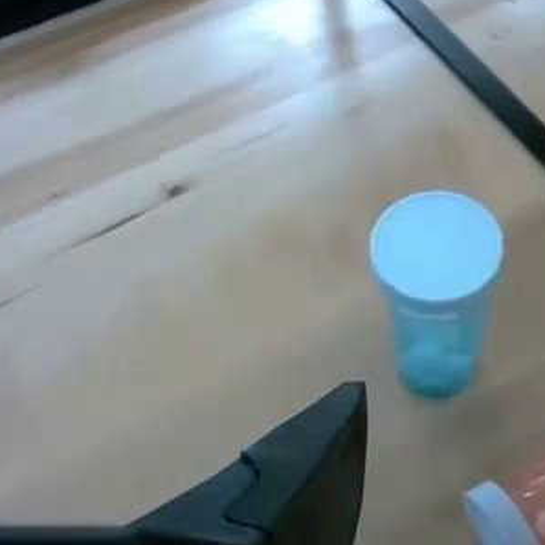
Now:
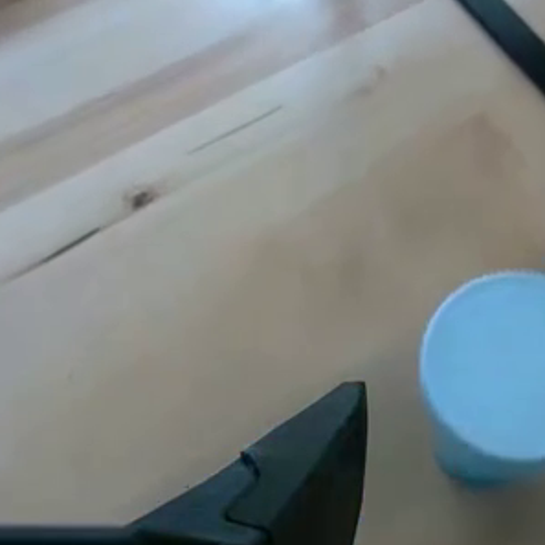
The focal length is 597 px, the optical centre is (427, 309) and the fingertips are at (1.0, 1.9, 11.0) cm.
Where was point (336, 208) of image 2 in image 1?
[327, 197]
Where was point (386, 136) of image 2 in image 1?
[369, 144]
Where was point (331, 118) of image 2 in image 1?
[327, 131]
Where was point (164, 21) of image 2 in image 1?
[199, 61]
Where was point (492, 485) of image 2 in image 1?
[444, 399]
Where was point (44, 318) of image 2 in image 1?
[95, 277]
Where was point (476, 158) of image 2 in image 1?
[439, 160]
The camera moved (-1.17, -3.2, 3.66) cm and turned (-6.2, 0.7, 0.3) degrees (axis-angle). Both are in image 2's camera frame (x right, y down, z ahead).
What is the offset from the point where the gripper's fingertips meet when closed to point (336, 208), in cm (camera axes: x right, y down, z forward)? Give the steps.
Same point in image 1: (327, 197)
Lens distortion: small
Corrected for the turn = (327, 197) rotated by (6.2, -0.7, -0.3) degrees = (316, 129)
Disparity in y = 129 − 208 = -79 px
Pixels from centre = 129 − 309 = -180 px
Depth = (focal length × move down − pixels from centre × move ahead) / disparity = (597 × (-3.2) − (-180) × 3.66) / (-79) = (-1910.4 − (-658.8)) / (-79) = -1251.6 / (-79) = 15.8 cm
Right of the camera = (x − centre x) × depth / focal length = (336 − 427) × 15.8 / 597 = -2.4 cm
Down from the camera = (y − centre y) × depth / focal length = (208 − 309) × 15.8 / 597 = -2.7 cm
From the fingertips = (right, down, depth) − fingertips = (-2.4, -2.7, 15.8) − (1.0, 1.9, 11.0) = (-3.4, -4.6, 4.8) cm
Is that point where the fingertips would close? no
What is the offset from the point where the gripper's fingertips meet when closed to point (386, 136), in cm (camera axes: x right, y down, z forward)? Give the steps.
Same point in image 1: (369, 144)
Lens distortion: small
Corrected for the turn = (369, 144) rotated by (6.2, -0.7, -0.3) degrees = (358, 72)
Disparity in y = 72 − 136 = -64 px
Pixels from centre = 72 − 309 = -237 px
Depth = (focal length × move down − pixels from centre × move ahead) / disparity = (597 × (-3.2) − (-237) × 3.66) / (-64) = (-1910.4 − (-867.42)) / (-64) = -1042.98 / (-64) = 16.3 cm
Right of the camera = (x − centre x) × depth / focal length = (386 − 427) × 16.3 / 597 = -1.1 cm
Down from the camera = (y − centre y) × depth / focal length = (136 − 309) × 16.3 / 597 = -4.7 cm
From the fingertips = (right, down, depth) − fingertips = (-1.1, -4.7, 16.3) − (1.0, 1.9, 11.0) = (-2.1, -6.6, 5.3) cm
Is that point where the fingertips would close? no
